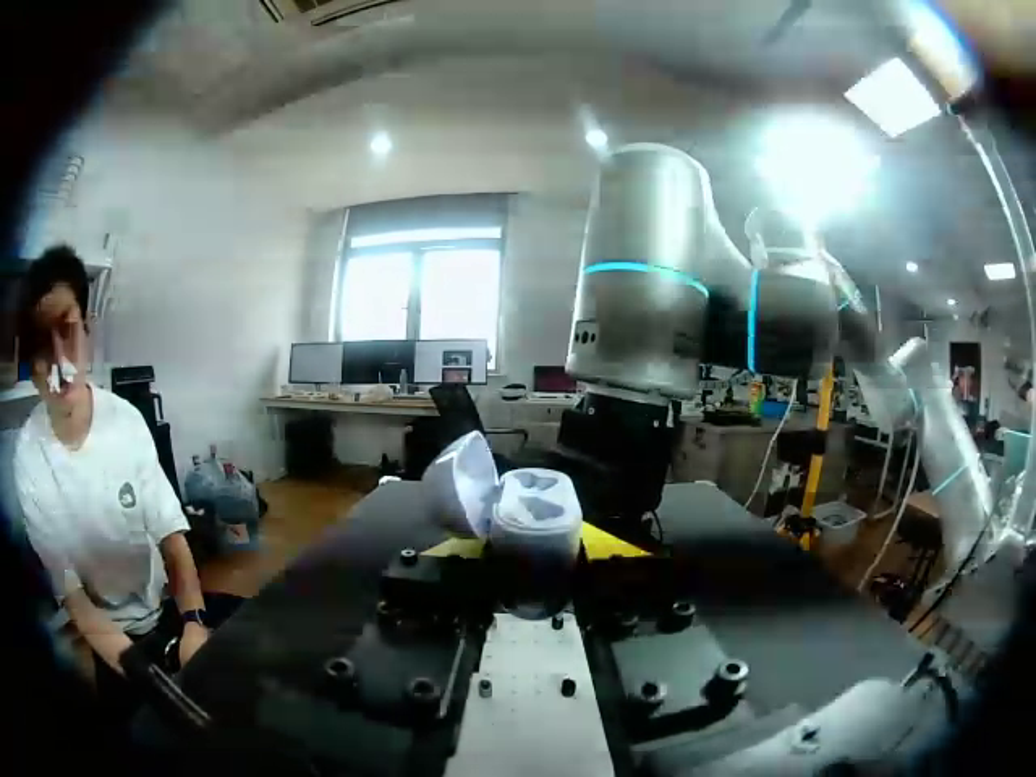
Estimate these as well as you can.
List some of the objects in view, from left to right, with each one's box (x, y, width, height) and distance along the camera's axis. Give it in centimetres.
1. wooden desk: [261, 395, 176, 23], 202.9 cm
2. computer monitor: [288, 342, 55, 42], 243.4 cm
3. computer monitor: [340, 340, 74, 44], 248.6 cm
4. computer monitor: [414, 340, 75, 45], 252.1 cm
5. black office chair: [429, 384, 102, 89], 188.8 cm
6. computer monitor: [533, 366, 45, 27], 265.9 cm

